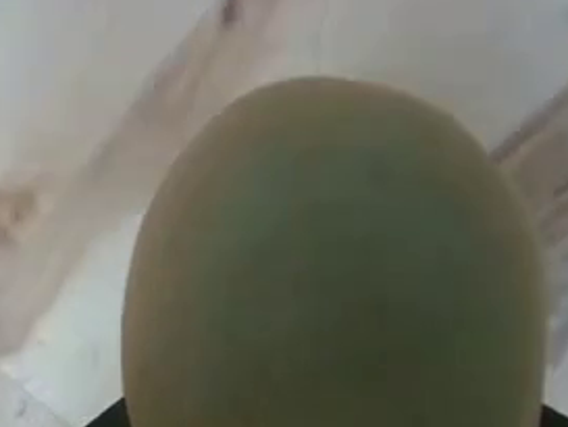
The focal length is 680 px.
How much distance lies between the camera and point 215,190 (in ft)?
0.247

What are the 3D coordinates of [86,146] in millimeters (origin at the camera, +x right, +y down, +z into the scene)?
(-37, -12, 128)

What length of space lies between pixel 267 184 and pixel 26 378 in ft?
0.343

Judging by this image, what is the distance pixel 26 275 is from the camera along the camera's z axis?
5.52 inches

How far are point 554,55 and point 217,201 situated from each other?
6.4 cm

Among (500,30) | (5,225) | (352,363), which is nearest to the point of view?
(352,363)

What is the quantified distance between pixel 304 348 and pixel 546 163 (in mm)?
62

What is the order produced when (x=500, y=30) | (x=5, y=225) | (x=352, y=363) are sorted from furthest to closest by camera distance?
(x=5, y=225)
(x=500, y=30)
(x=352, y=363)

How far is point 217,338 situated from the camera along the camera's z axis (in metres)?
0.073

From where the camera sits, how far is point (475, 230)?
7.4cm

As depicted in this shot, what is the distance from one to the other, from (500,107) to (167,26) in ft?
0.186

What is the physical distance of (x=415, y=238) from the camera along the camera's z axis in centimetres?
7.2

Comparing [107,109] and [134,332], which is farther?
[107,109]

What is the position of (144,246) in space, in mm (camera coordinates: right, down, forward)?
(-17, 4, 81)

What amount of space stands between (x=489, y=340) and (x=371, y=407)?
0.015 meters

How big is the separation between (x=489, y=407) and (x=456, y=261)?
0.017 meters

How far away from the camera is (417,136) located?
76 millimetres

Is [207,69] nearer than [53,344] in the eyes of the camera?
Yes

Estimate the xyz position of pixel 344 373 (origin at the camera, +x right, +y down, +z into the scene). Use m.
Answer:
(0.006, 0.017, 0.072)

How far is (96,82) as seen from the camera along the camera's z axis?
123mm

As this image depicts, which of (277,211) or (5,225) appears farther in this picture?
(5,225)

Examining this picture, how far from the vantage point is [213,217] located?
0.074m

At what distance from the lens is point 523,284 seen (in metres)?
0.076
